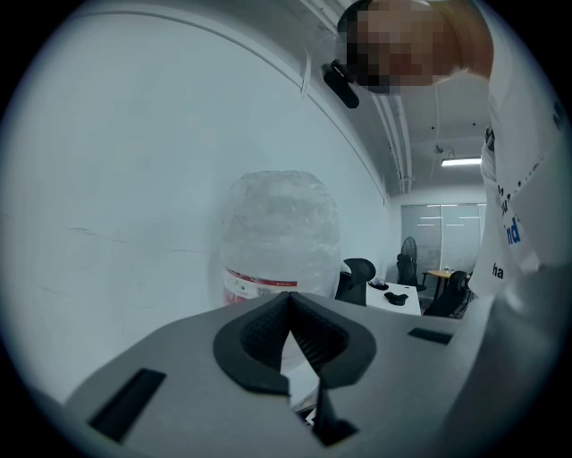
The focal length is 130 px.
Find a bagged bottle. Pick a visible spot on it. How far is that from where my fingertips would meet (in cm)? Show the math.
Where the fingertips would meet: at (295, 289), depth ≈ 11.0 cm
Bagged bottle: at (281, 233), depth ≈ 19.7 cm
Forward = object depth - fingertip depth = 19.7 - 11.0 = 8.7 cm
Right of the fingertips ≈ -1.6 cm
Down from the fingertips ≈ -4.5 cm
Straight-line distance = √(forward² + right² + down²) = √(8.7² + (-1.6)² + (-4.5)²) = 9.9 cm
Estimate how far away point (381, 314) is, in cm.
6.3
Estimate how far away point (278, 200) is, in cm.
19.5
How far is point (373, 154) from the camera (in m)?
1.76
